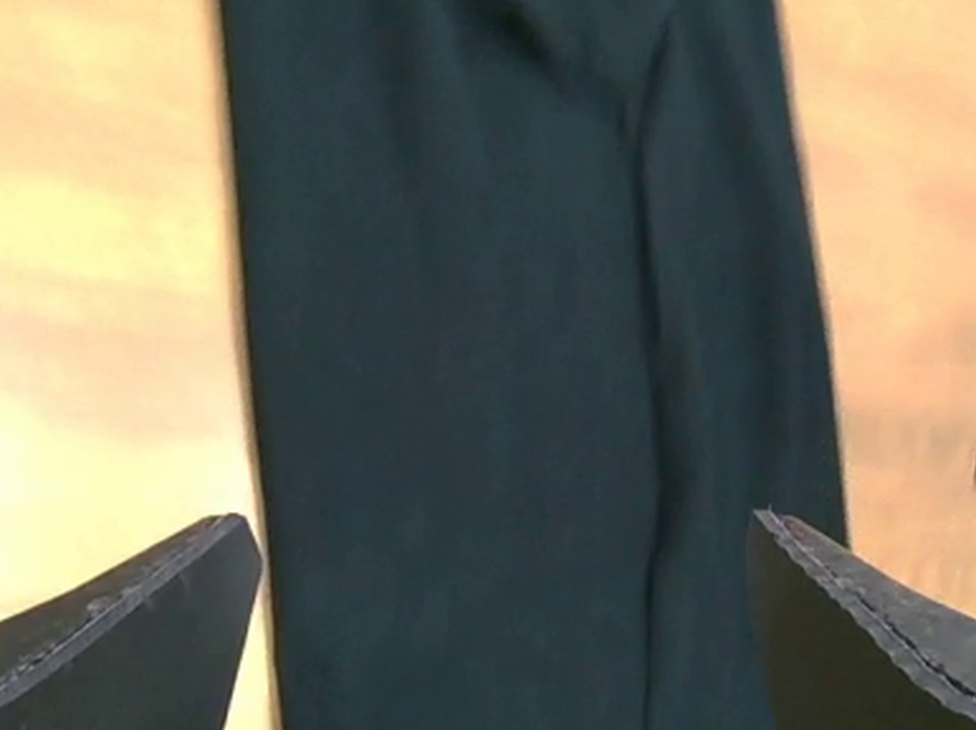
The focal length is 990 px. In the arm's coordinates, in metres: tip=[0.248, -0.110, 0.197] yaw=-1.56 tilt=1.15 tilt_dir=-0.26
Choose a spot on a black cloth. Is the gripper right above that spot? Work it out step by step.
Black cloth: pixel (539, 354)
Going straight down, the gripper lands at: (219, 574)
Error right in the picture ≈ 0.110 m
Error up in the picture ≈ 0.082 m
Picture right, in the arm's axes = (cos(yaw), sin(yaw)) = (cos(-1.56), sin(-1.56)) = (0.011, -1.000)
Picture up, in the arm's axes = (-sin(yaw), cos(yaw)) = (1.000, 0.011)
Move = error right * picture right + error up * picture up = 0.110 * (0.011, -1.000) + 0.082 * (1.000, 0.011) = (0.083, -0.109) m
Goal = tip + move = (0.248, -0.110) + (0.083, -0.109) = (0.331, -0.219) m
Length of the move = sqrt(0.083^2 + (-0.109)^2) = 0.137 m
Lined up (within 0.02 m)? 0.137 >= 0.02, so no
